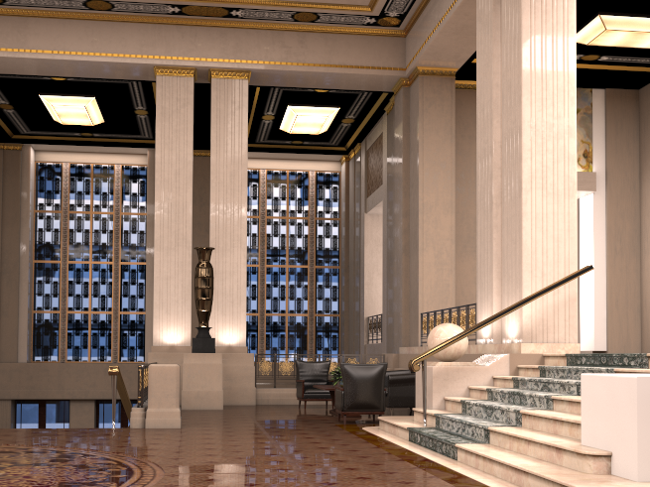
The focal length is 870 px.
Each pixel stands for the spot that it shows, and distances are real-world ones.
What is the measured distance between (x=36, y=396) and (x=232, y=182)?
29.5ft

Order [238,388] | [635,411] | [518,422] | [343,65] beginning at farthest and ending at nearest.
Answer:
[343,65] > [238,388] > [518,422] > [635,411]

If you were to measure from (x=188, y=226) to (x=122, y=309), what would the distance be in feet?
25.2

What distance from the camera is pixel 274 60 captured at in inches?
668

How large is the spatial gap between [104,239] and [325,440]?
50.7 feet

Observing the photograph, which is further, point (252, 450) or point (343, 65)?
point (343, 65)

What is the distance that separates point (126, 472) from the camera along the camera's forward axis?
680 cm

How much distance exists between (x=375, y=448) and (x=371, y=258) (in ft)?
43.7

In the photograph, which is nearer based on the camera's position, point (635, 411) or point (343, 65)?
point (635, 411)

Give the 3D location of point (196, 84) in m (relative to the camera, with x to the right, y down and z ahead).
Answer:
(-2.58, -3.17, 17.88)

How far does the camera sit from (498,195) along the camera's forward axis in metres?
11.8

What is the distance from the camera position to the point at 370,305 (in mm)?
21665

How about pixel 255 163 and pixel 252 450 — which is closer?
pixel 252 450

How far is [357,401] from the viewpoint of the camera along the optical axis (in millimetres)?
11628

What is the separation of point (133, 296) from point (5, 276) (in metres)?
3.28

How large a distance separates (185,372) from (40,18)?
7156 mm

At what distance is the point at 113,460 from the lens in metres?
7.56

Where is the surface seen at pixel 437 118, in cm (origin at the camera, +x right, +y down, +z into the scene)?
(210, -233, 1672)

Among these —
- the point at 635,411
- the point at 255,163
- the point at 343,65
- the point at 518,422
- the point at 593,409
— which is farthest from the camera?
the point at 255,163

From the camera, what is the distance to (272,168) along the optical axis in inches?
959

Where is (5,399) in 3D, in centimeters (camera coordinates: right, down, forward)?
(-807, 393, 2172)

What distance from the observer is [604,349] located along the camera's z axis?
17440 millimetres

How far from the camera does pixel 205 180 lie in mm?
23416
